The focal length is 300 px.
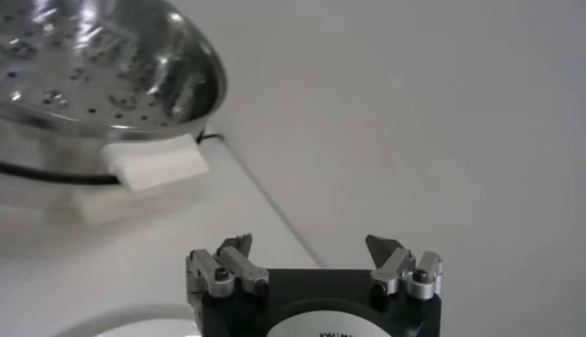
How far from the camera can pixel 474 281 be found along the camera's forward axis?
427mm

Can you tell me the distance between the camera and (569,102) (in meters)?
0.33

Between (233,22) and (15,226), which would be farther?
(233,22)

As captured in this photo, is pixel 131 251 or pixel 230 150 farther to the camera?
pixel 230 150

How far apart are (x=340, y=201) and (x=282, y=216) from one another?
113 millimetres

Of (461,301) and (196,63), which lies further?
(461,301)

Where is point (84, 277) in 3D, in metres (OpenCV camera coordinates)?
(-0.239, 0.121, 0.334)

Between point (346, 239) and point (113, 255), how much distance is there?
0.37 meters

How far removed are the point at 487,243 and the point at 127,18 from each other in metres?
0.57

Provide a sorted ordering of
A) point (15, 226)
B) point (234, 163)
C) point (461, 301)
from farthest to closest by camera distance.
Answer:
point (234, 163) → point (461, 301) → point (15, 226)

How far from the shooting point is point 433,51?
15.65 inches

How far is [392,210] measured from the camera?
48.3 centimetres

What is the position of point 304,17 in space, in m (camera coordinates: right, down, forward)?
(0.014, -0.260, 0.510)

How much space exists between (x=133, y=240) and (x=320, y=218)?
1.050ft

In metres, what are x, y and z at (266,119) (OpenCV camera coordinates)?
(-0.061, -0.103, 0.614)

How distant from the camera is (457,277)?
44.1 centimetres

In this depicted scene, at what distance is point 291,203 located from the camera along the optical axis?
0.59 meters

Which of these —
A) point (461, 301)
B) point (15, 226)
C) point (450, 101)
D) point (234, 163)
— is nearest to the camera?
point (15, 226)

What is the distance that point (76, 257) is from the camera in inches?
13.41

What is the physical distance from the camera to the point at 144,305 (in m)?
0.35

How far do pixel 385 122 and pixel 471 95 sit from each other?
117 millimetres

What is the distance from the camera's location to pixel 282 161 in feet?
2.00

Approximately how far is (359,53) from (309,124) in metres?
0.15
